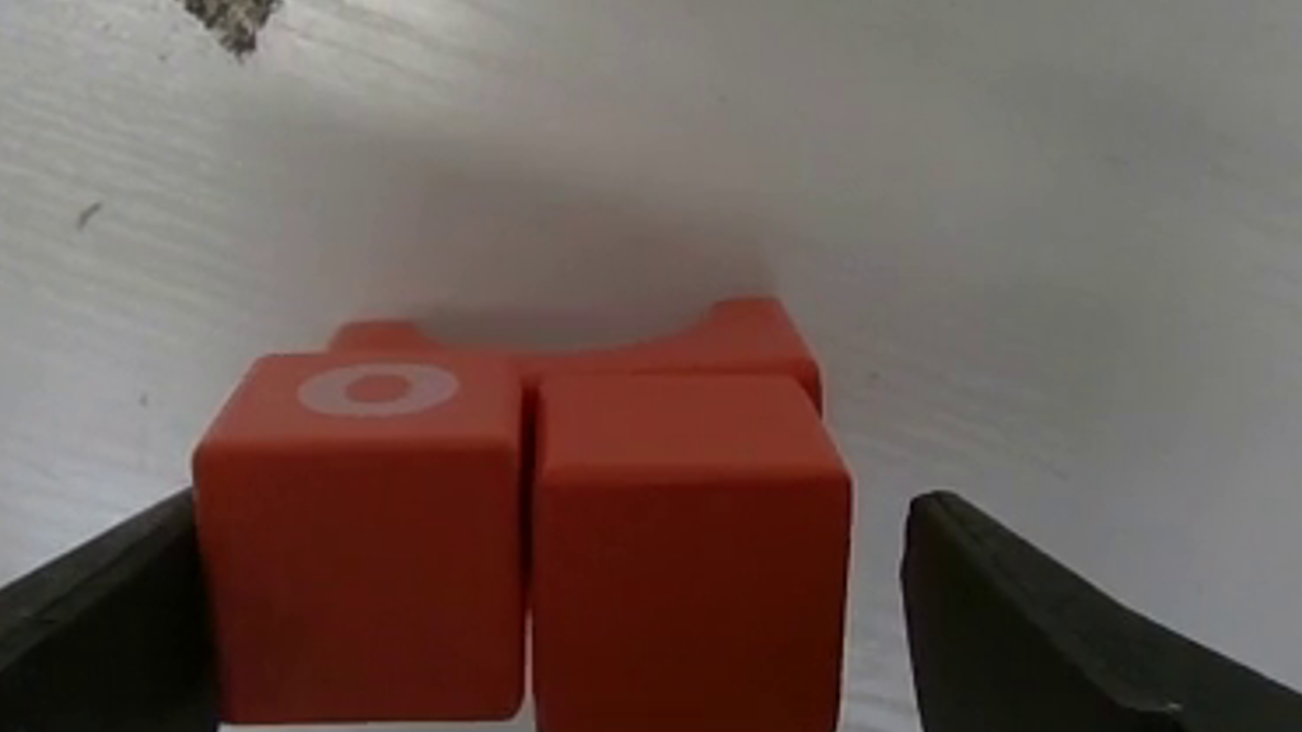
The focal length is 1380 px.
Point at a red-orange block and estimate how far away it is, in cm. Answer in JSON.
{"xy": [687, 513], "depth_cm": 12.4}
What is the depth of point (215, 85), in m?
0.17
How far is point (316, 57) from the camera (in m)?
0.17
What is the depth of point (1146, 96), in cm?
17.8
